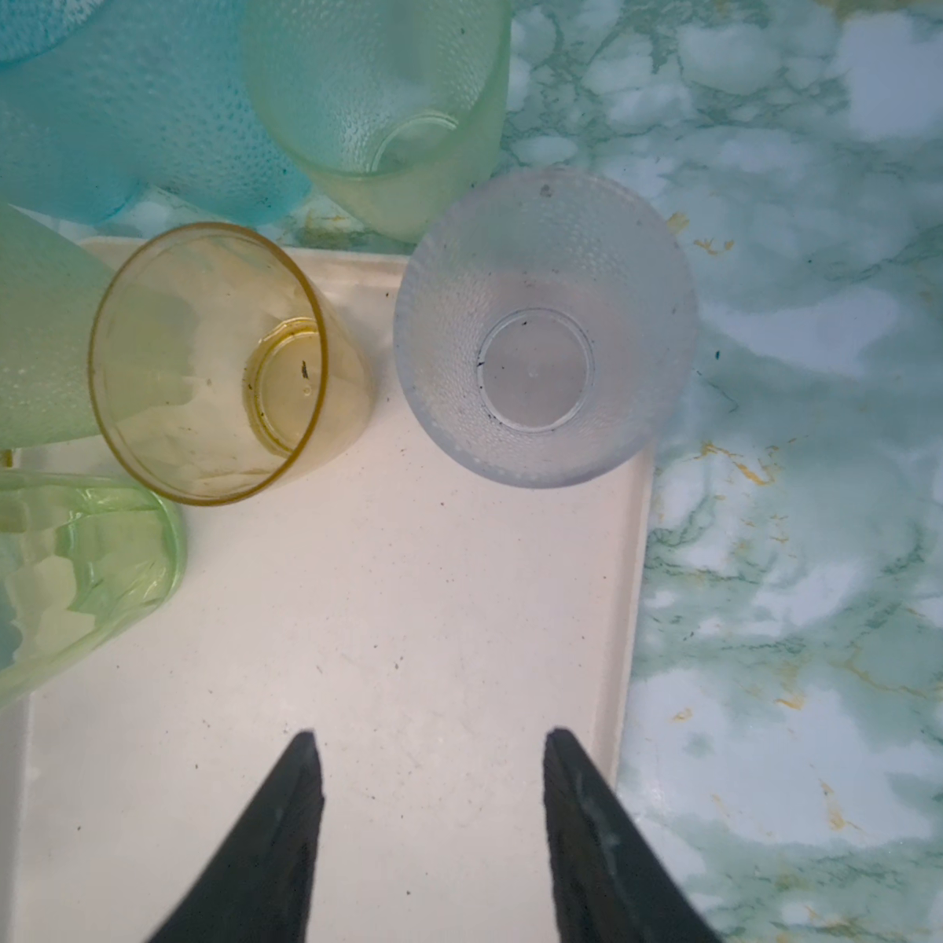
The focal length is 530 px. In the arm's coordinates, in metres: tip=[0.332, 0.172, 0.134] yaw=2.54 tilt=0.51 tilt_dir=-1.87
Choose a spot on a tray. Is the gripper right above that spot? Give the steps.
Tray: at (405, 607)
Where the gripper would land: (469, 597)
Gap right in the picture ~ -0.026 m
Gap up in the picture ~ -0.005 m
Picture right, in the arm's axes = (cos(yaw), sin(yaw)) = (cos(2.54), sin(2.54)) = (-0.824, 0.566)
Picture up, in the arm's axes = (-sin(yaw), cos(yaw)) = (-0.566, -0.824)
Move = gap right * picture right + gap up * picture up = -0.026 * (-0.824, 0.566) + (-0.005) * (-0.566, -0.824) = (0.024, -0.011) m
Goal = tip + move = (0.332, 0.172) + (0.024, -0.011) = (0.356, 0.161) m
Distance to move = sqrt(0.024**2 + (-0.011)**2) = 0.026 m
Lined up (within 0.02 m)? 0.026 >= 0.02, so no
